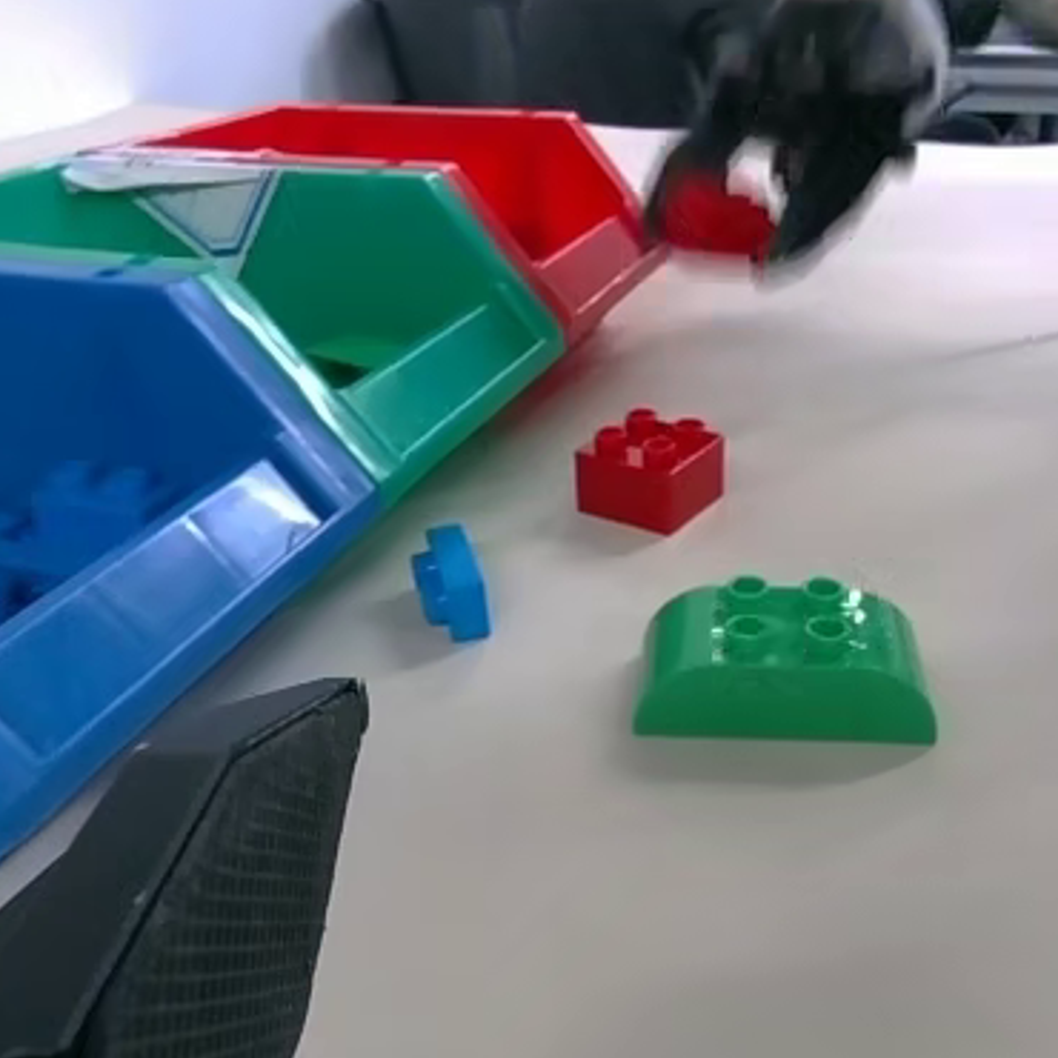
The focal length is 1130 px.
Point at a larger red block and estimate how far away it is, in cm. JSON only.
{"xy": [650, 476], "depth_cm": 31.3}
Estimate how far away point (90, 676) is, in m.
0.20
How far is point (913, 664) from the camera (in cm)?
23.6
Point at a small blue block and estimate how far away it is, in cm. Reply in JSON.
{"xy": [447, 576], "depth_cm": 27.0}
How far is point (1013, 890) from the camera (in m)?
0.20
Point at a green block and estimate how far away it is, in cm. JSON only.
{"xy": [753, 661], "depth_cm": 23.1}
